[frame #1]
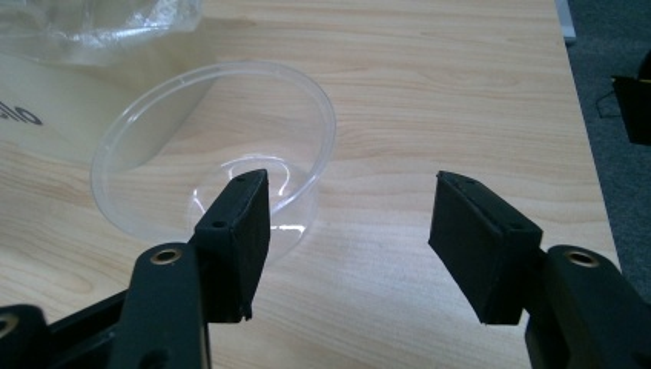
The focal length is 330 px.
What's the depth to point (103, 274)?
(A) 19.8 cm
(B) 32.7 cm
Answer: A
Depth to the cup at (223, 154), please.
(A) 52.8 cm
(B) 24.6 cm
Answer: B
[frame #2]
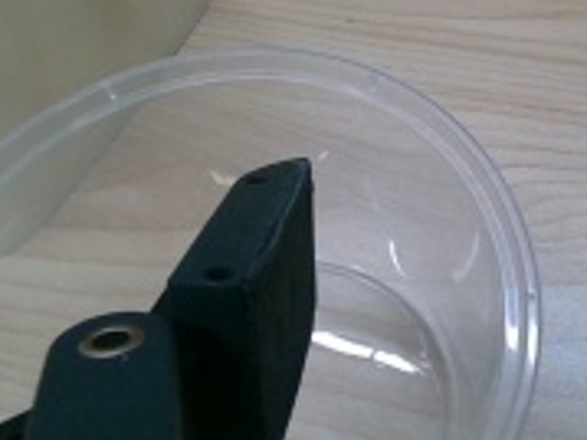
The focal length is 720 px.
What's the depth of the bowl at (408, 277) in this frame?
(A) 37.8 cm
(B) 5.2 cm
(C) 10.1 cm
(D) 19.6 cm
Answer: D
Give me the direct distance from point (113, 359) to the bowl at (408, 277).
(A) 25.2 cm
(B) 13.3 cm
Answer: B
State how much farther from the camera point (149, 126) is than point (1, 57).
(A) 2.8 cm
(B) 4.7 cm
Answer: B
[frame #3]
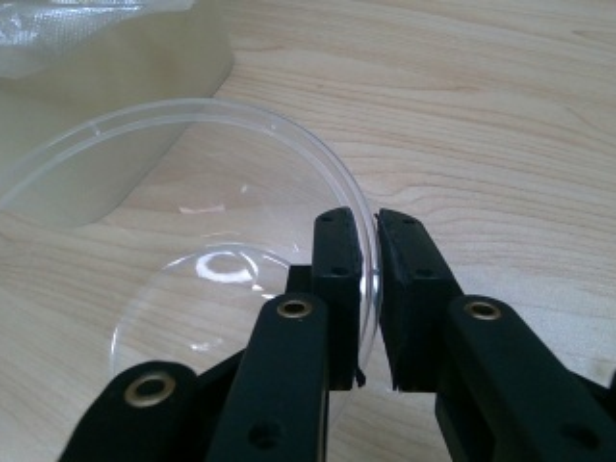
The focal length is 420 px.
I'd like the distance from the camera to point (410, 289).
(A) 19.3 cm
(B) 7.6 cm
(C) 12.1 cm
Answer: B
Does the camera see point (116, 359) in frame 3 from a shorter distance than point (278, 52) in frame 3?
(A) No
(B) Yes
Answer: B
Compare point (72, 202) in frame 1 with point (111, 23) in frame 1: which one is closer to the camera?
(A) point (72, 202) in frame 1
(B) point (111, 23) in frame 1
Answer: B
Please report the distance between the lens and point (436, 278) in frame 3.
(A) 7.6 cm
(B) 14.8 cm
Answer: A
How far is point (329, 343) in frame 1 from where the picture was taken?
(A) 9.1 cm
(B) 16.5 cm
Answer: B
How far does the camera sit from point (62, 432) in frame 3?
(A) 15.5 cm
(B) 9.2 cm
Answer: A
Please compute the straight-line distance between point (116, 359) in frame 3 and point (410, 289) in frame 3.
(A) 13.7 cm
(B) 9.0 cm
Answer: A
